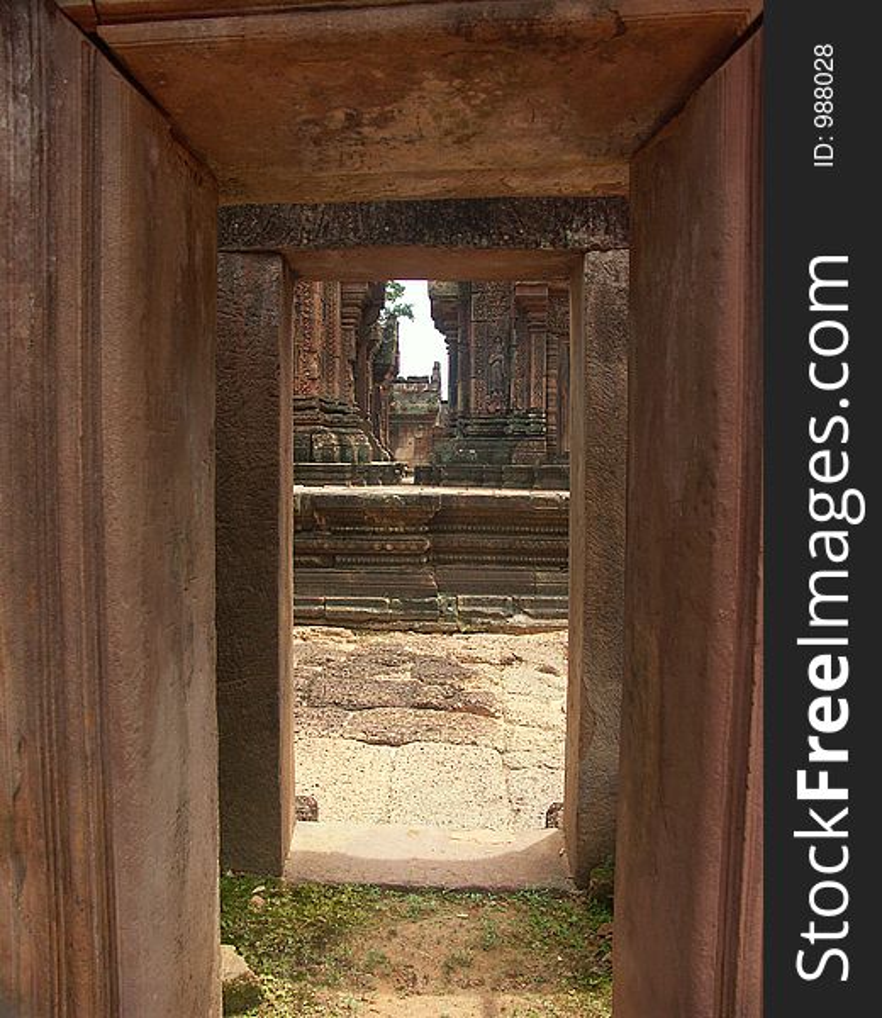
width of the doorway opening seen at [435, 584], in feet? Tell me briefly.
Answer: About 2.6 ft, judging by the image.
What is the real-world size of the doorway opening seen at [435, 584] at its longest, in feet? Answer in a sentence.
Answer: I'd put the doorway opening seen at [435, 584] at 5.8 ft.
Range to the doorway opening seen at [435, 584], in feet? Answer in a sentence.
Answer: That's 8.8 ft.
